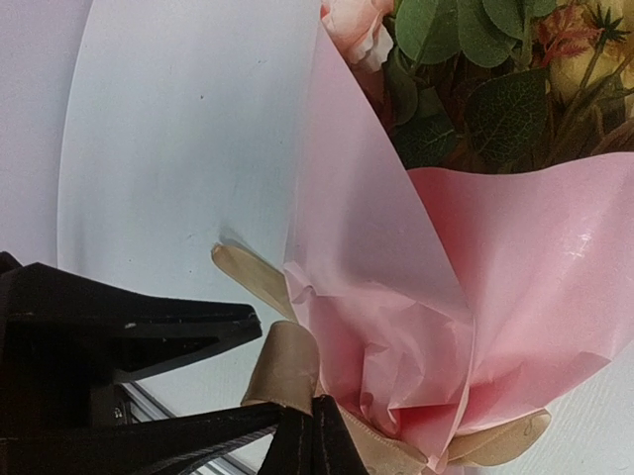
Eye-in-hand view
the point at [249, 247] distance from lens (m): 0.25
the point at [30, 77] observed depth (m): 0.36
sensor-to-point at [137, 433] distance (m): 0.07
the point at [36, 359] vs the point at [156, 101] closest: point at [36, 359]
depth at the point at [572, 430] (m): 0.14
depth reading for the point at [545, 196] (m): 0.08
